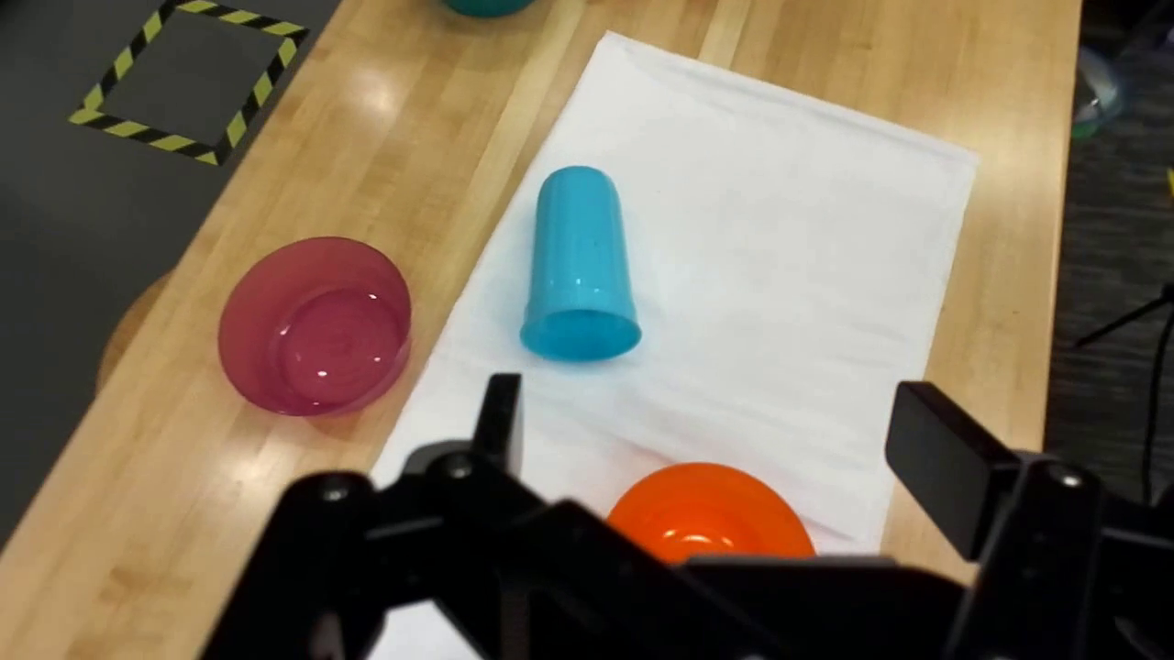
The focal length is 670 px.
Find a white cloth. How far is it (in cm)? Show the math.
Location: (790, 211)
Edge pixels: (481, 255), (925, 369)
Apparent span = sqrt((925 - 481)**2 + (369 - 255)**2) = 458 px
Actual span ~ 31.8 cm
Distance from the camera = focal length * actual span / apparent span = 670 * 31.8 / 458 = 46.5 cm
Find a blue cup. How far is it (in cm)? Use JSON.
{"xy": [582, 257], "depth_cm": 41.7}
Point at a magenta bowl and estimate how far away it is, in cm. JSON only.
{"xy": [317, 331], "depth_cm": 48.3}
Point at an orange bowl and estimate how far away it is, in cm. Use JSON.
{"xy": [712, 505], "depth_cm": 38.8}
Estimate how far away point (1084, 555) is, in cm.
8.8
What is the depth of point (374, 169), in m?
0.54
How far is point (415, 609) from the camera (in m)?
0.40
